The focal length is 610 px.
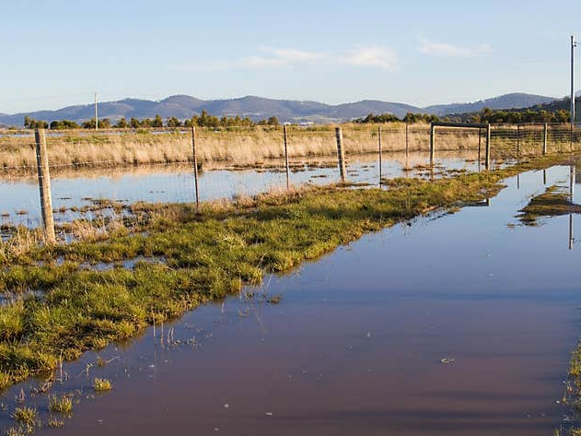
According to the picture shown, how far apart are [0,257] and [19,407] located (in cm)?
584

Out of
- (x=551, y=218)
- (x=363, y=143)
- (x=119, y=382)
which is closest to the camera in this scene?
(x=119, y=382)

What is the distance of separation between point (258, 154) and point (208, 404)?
29694mm

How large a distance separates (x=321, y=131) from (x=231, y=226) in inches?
1748

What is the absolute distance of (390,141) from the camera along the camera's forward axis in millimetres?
42989

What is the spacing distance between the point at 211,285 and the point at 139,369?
2.72m

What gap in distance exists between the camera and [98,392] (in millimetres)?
5646

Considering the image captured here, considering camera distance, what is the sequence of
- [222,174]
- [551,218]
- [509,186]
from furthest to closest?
[222,174] → [509,186] → [551,218]

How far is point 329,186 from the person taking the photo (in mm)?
20141

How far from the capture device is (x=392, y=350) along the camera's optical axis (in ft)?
20.9

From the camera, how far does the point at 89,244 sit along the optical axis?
11627mm

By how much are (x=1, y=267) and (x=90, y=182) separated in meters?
14.9

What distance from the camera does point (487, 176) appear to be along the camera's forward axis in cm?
2361

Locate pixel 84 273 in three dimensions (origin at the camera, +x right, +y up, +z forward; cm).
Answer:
(-305, -82, 925)

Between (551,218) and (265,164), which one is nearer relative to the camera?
(551,218)

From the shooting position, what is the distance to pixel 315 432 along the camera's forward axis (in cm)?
473

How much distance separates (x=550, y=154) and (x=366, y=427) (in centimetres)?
3568

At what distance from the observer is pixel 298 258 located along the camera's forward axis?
1067 cm

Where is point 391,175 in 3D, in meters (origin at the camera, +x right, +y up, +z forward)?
(4.11, 1.71, 24.79)

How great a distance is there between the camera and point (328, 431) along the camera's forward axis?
4738 millimetres

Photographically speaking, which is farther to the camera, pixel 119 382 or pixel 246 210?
pixel 246 210

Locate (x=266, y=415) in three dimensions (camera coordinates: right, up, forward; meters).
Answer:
(-0.20, -1.65, 5.09)

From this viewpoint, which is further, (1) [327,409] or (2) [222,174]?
(2) [222,174]
